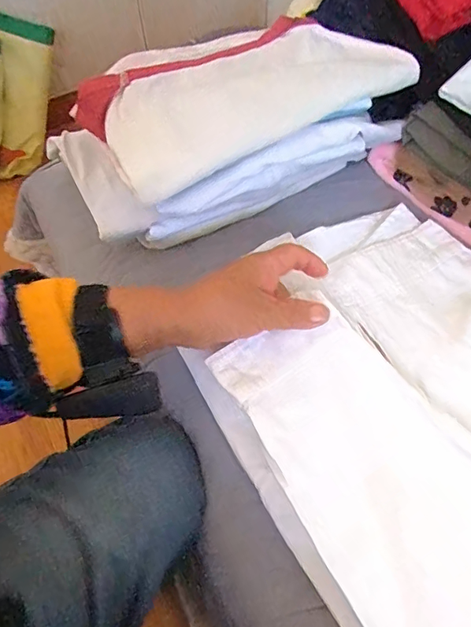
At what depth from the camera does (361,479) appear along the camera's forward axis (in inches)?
12.95

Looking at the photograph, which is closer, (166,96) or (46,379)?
(46,379)

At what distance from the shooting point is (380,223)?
0.46 m

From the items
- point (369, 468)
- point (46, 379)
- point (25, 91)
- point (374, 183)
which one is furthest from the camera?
point (25, 91)

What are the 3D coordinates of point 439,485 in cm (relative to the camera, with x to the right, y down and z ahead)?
(14.1, 11.9, 32.2)

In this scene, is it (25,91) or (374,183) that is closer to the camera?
(374,183)

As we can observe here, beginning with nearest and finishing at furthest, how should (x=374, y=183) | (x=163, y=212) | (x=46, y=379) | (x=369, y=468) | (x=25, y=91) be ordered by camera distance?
(x=46, y=379)
(x=369, y=468)
(x=163, y=212)
(x=374, y=183)
(x=25, y=91)

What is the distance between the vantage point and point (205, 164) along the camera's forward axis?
39.0 centimetres

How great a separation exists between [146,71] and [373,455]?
0.40 m

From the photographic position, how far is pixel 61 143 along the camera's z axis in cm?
50.3

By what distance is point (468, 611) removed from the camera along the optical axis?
28.8 centimetres

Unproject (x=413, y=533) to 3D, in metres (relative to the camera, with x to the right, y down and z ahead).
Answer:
(0.119, 0.148, 0.312)

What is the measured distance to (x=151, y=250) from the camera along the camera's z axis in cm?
48.5

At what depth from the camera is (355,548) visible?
309 mm

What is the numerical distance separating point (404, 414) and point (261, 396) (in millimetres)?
105

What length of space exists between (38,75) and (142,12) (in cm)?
29.8

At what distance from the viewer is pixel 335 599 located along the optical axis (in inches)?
11.82

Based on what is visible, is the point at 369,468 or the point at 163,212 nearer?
the point at 369,468

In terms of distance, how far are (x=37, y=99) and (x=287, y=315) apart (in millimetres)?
1016

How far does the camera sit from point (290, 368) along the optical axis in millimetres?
362

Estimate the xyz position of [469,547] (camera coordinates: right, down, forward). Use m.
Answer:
(0.153, 0.153, 0.305)

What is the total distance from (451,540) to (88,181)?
43.5 cm

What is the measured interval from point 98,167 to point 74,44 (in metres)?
0.78
